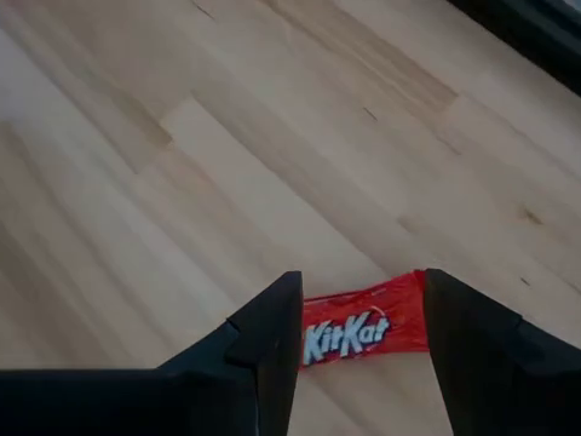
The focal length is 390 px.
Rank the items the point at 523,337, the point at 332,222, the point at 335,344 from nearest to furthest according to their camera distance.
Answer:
the point at 523,337 < the point at 335,344 < the point at 332,222

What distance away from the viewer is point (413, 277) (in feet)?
0.537

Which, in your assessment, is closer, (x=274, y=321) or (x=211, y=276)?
(x=274, y=321)

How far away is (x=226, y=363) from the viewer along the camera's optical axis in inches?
2.37

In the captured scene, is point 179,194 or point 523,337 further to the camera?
point 179,194

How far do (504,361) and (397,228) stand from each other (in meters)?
0.125

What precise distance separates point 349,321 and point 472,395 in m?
0.089

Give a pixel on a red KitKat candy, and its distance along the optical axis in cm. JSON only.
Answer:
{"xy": [352, 332], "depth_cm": 15.9}

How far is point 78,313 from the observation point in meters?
0.196

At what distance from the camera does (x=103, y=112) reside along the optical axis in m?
0.222

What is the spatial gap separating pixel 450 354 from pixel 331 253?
105 millimetres

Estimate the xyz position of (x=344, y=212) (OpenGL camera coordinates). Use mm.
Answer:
(26, 3, -189)

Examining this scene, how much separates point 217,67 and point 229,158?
5.4 cm

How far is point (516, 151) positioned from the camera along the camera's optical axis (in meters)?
0.183

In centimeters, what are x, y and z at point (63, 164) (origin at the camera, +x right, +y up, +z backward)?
(-12.1, 2.9, -21.7)

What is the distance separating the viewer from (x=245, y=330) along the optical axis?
72mm

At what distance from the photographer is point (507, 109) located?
0.189 metres

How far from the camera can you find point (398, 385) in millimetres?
167
